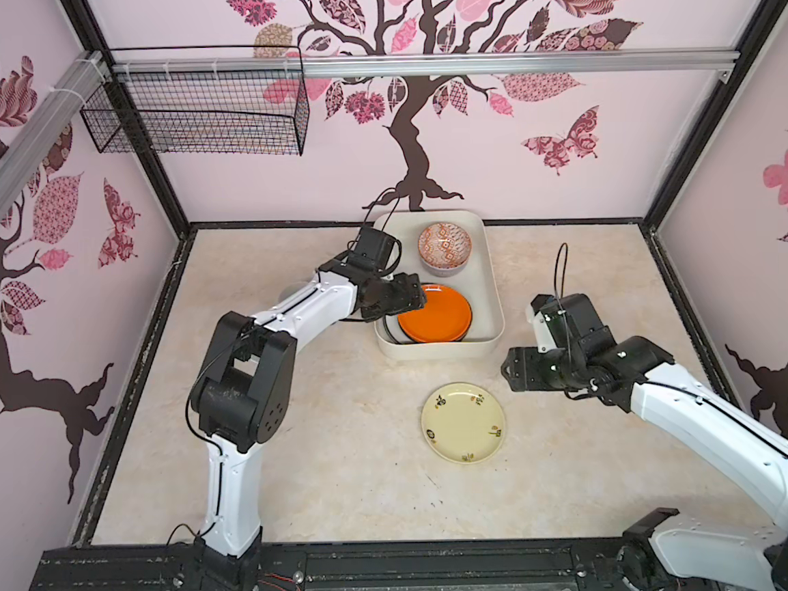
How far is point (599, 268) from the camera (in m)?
1.146
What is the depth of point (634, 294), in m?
1.103
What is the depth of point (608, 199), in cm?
125.2
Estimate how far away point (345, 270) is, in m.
0.735
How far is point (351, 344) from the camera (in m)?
1.021
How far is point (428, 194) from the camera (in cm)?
122.3
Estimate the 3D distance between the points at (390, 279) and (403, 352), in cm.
17.5
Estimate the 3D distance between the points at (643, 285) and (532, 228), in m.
0.282
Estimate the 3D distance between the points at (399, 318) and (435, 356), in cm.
10.7
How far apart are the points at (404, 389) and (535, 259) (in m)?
0.455
